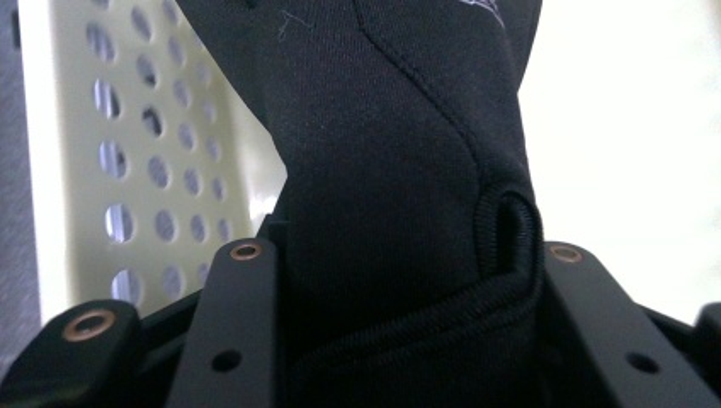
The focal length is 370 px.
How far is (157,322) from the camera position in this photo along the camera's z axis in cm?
6.8

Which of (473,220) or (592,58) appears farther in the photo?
(592,58)

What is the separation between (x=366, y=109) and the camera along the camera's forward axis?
0.214 feet

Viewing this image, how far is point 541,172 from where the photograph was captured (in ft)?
0.44

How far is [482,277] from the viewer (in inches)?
2.64

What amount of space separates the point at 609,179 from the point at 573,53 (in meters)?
0.05

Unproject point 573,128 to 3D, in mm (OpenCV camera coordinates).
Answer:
(79, -27, 134)

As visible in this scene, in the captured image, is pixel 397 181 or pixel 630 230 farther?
pixel 630 230

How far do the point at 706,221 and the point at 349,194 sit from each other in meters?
0.14

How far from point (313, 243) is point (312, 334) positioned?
0.060 ft

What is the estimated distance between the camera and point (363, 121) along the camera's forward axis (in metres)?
0.07

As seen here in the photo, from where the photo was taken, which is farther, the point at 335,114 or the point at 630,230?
the point at 630,230

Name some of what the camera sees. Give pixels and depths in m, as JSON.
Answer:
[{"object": "black fabric glove", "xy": [400, 170], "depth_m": 0.066}]

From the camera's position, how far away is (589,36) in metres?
0.14

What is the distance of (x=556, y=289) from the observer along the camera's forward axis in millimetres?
67

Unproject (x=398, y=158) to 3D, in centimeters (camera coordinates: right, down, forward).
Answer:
(0.7, -0.8, 6.6)

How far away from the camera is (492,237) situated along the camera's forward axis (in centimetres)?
6.7
